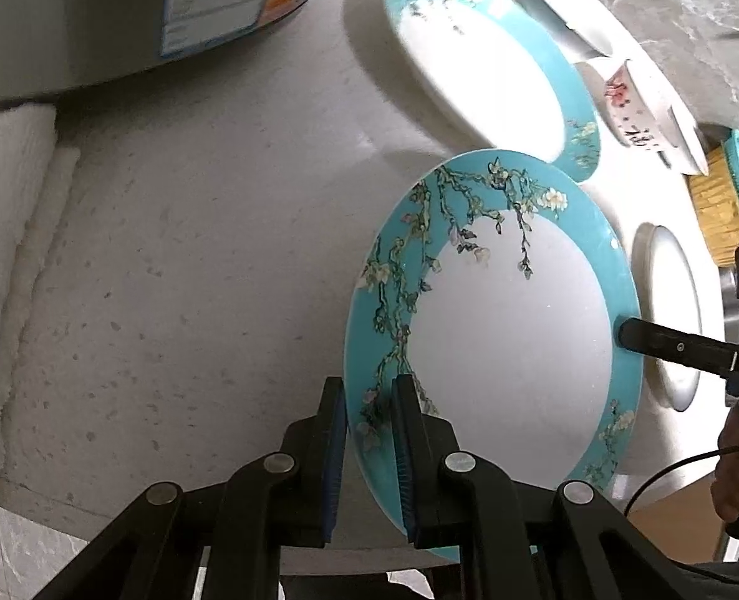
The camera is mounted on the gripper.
**Question:** Say which is more distant from the camera: point [643, 20] or point [616, 418]. Tell me briefly.
**Answer:** I'd go with point [643, 20].

**Question:** Could you estimate how far point [96, 143] is from the camera? Roughly is fine. Tell me briefly.
**Answer:** Close to 14 cm.

**Question:** Tell me the distance between the camera and point [260, 221]. Roughly is fine. Tell me briefly.
**Answer:** 17 cm from the camera.

**Question:** depth from camera for point [60, 244]
Roughly is fine. Tell me briefly.
**Answer:** I'd estimate 13 cm.

**Question:** If you measured straight from point [616, 418] to point [222, 264] with a ruler, what would you get? Roughly is fine. Tell me briefly.
**Answer:** About 24 cm, straight-line.

